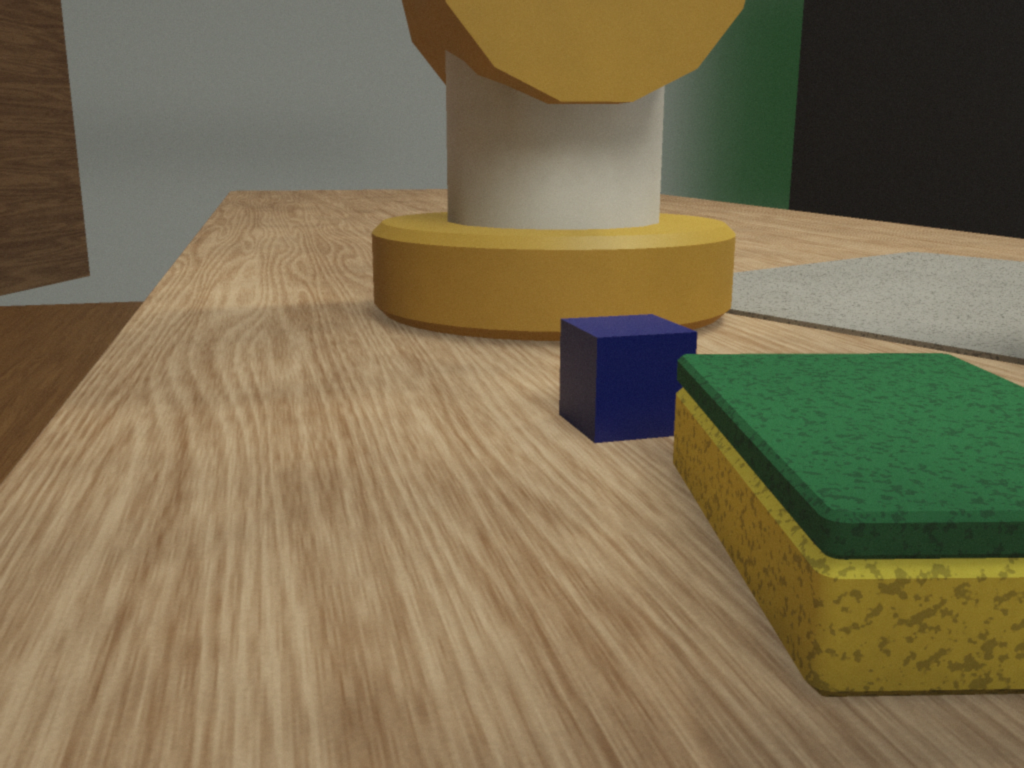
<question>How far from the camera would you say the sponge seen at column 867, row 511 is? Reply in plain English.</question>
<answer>Along the camera's viewing axis, the sponge seen at column 867, row 511 is 109 millimeters out.</answer>
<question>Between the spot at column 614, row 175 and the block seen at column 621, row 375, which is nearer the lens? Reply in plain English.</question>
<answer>Comparing the block seen at column 621, row 375 and the spot at column 614, row 175, the smaller distance from the camera belongs to the block seen at column 621, row 375.</answer>
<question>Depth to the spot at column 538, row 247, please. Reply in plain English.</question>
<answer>The spot at column 538, row 247 is at a depth of 307 millimeters.</answer>
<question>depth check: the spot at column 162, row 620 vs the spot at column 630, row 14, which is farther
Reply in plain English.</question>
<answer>Comparing the spot at column 162, row 620 with the spot at column 630, row 14, the object at greater depth is the spot at column 630, row 14.</answer>
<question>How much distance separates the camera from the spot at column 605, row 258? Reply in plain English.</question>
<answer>From the viewpoint of this photo, the spot at column 605, row 258 is 308 millimeters away.</answer>
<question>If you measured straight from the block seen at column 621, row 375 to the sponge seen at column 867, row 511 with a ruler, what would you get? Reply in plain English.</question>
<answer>Straight-line distance, the block seen at column 621, row 375 to the sponge seen at column 867, row 511: 106 millimeters.</answer>
